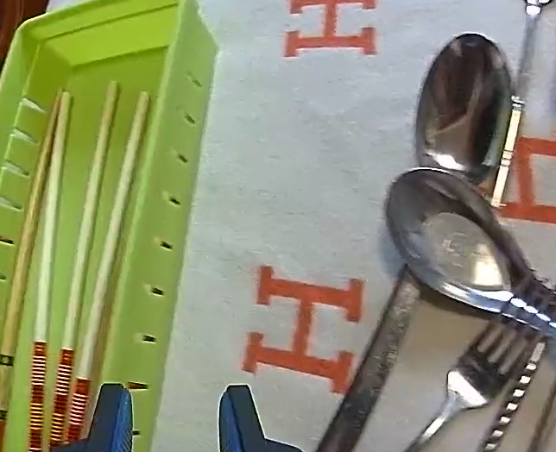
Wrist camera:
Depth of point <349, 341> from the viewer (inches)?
8.1 inches
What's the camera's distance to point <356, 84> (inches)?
9.3 inches
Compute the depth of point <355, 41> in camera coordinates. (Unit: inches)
9.6 inches
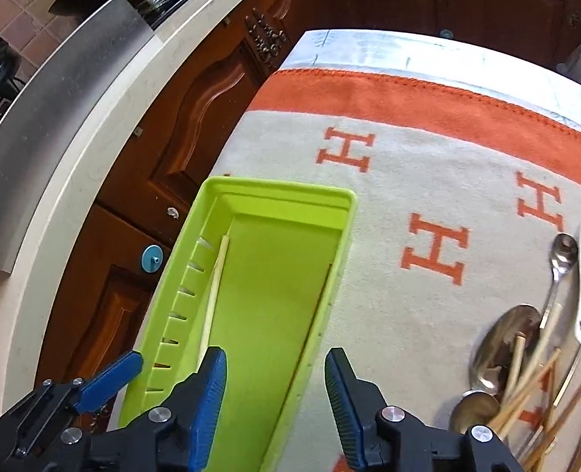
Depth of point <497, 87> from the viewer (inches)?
9.7 inches
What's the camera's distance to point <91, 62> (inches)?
10.1 inches
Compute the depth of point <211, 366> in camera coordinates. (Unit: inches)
3.9 inches
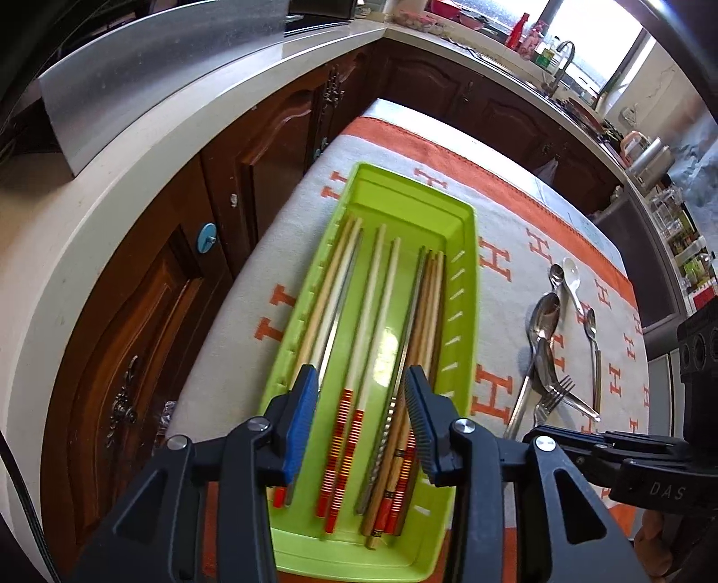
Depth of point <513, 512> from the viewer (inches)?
6.4 inches
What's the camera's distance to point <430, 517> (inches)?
5.0 inches
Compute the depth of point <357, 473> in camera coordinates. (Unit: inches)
6.3 inches
